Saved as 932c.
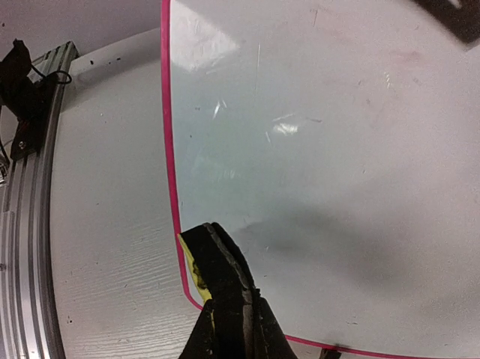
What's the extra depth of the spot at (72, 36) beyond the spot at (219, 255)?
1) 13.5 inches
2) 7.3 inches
1
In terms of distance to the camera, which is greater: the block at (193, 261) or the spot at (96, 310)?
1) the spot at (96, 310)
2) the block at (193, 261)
1
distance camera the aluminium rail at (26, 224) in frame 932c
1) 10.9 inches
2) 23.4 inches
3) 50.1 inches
1
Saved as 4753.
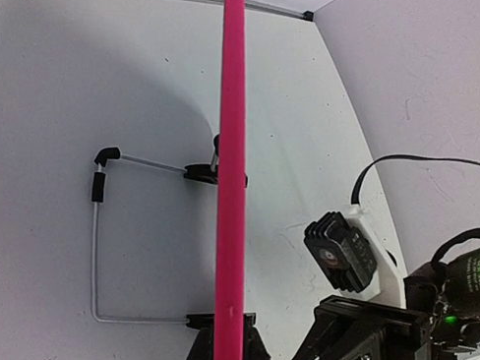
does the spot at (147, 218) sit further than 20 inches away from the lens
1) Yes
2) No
2
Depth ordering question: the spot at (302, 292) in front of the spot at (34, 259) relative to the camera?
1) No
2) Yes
1
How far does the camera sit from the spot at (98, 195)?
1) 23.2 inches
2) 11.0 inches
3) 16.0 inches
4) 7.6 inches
2
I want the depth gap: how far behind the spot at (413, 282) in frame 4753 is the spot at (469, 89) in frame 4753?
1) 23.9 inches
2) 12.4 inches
2
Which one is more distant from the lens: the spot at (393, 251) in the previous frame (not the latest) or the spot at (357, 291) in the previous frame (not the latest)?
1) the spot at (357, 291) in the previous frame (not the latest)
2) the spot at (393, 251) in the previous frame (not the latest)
1
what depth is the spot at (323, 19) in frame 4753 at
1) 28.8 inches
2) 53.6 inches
1
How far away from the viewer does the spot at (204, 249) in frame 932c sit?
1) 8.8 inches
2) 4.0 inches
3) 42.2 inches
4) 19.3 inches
2
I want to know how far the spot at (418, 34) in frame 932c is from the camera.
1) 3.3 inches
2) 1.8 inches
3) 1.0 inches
1
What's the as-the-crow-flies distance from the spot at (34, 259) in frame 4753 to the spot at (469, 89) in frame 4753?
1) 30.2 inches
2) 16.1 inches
1
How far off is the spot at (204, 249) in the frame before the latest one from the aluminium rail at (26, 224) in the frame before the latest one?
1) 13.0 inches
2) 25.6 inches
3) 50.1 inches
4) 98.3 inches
1
